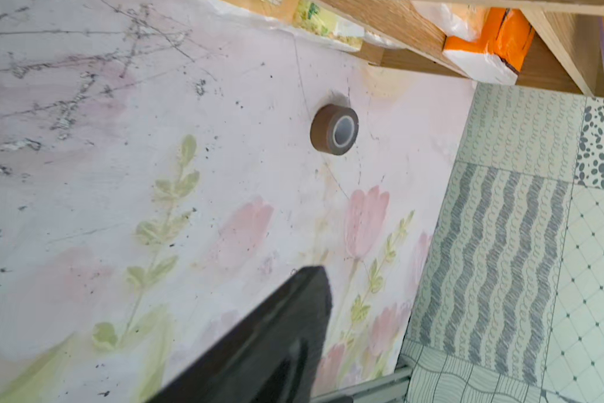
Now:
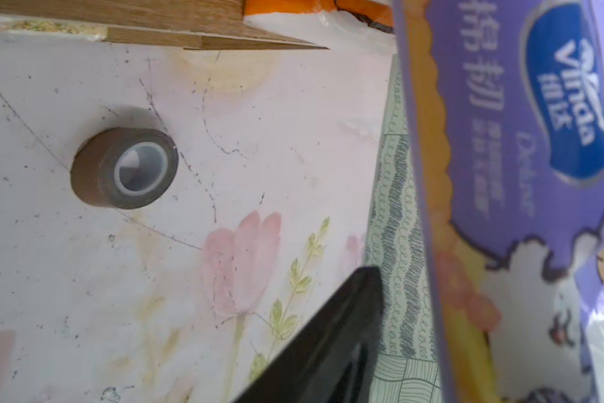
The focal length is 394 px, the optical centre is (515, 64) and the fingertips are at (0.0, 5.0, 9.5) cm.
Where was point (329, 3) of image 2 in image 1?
[492, 50]
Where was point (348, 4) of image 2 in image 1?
[499, 52]
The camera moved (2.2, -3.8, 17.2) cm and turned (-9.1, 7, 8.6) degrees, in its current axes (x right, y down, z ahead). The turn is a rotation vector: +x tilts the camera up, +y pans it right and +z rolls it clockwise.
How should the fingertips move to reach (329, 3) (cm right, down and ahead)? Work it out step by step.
In image 1: (492, 50)
Lens distortion: small
Corrected for the turn = (492, 50) rotated by (9.1, -7, -8.6) degrees = (436, -7)
Parallax in x = 436 - 329 = 107 px
Pixels from centre = 436 - 515 = -79 px
Depth = (focal length * move right - pixels from centre * move ahead) / parallax = (394 * 2.2 - (-79) * 17.2) / 107 = (866.8 - (-1358.8)) / 107 = 2225.6 / 107 = 20.8 cm
Right of the camera: about -9.8 cm
Down from the camera: about -3.0 cm
From the fingertips = (right, down, depth) - fingertips = (-9.8, -3.0, 20.8) - (0.0, 5.0, 9.5) = (-9.8, -8.0, 11.3) cm
Is that point where the fingertips would close? no
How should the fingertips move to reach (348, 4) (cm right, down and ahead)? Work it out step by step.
In image 1: (499, 52)
Lens distortion: small
Corrected for the turn = (499, 52) rotated by (9.1, -7, -8.6) degrees = (443, -6)
Parallax in x = 443 - 348 = 95 px
Pixels from centre = 443 - 515 = -72 px
Depth = (focal length * move right - pixels from centre * move ahead) / parallax = (394 * 2.2 - (-72) * 17.2) / 95 = (866.8 - (-1238.4)) / 95 = 2105.2 / 95 = 22.2 cm
Right of the camera: about -9.4 cm
Down from the camera: about -3.1 cm
From the fingertips = (right, down, depth) - fingertips = (-9.4, -3.1, 22.2) - (0.0, 5.0, 9.5) = (-9.4, -8.1, 12.7) cm
Is that point where the fingertips would close? no
